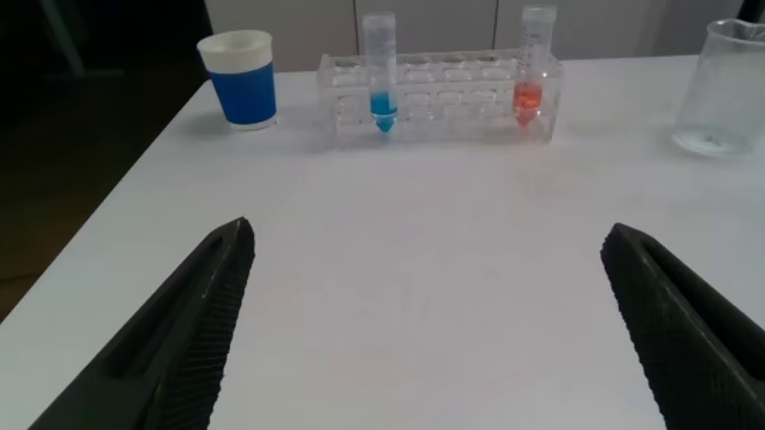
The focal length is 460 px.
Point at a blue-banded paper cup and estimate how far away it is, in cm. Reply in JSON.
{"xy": [237, 54], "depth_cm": 46.4}
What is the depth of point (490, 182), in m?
0.42
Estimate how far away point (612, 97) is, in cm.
54.9
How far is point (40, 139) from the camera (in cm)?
231.3
